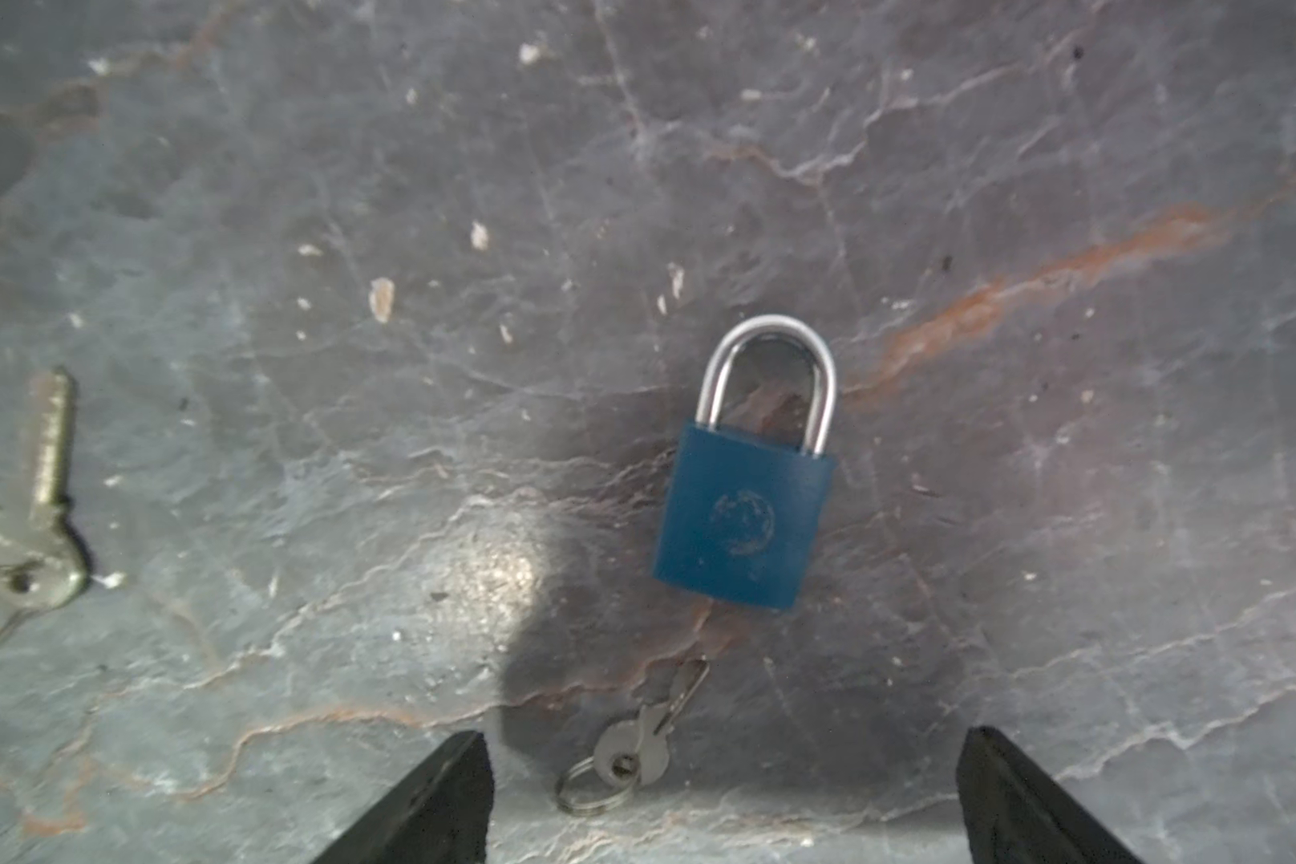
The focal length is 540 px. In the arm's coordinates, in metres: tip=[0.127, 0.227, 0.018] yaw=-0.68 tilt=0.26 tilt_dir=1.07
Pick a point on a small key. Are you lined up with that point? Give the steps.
Small key: at (637, 751)
Spot straight below the gripper: (724, 730)
Error right in the picture ≈ -0.017 m
Error up in the picture ≈ -0.005 m
Picture right, in the arm's axes = (cos(yaw), sin(yaw)) = (cos(-0.68), sin(-0.68)) = (0.778, -0.629)
Picture up, in the arm's axes = (-sin(yaw), cos(yaw)) = (0.629, 0.778)
Move = error right · picture right + error up · picture up = -0.017 · (0.778, -0.629) + (-0.005) · (0.629, 0.778) = (-0.016, 0.007) m
Goal = tip + move = (0.127, 0.227) + (-0.016, 0.007) = (0.111, 0.234) m
Length of the move = √((-0.016)² + 0.007²) = 0.017 m
Lined up (within 0.02 m)? 0.017 < 0.02, so yes
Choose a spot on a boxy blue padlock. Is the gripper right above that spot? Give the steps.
Boxy blue padlock: at (746, 516)
Spot straight below the gripper: (724, 730)
Error right in the picture ≈ 0.004 m
Error up in the picture ≈ 0.044 m
Picture right, in the arm's axes = (cos(yaw), sin(yaw)) = (cos(-0.68), sin(-0.68)) = (0.778, -0.629)
Picture up, in the arm's axes = (-sin(yaw), cos(yaw)) = (0.629, 0.778)
Move = error right · picture right + error up · picture up = 0.004 · (0.778, -0.629) + 0.044 · (0.629, 0.778) = (0.031, 0.032) m
Goal = tip + move = (0.127, 0.227) + (0.031, 0.032) = (0.158, 0.259) m
Length of the move = √(0.031² + 0.032²) = 0.045 m
Lined up (within 0.02 m)? 0.045 ≥ 0.02, so no
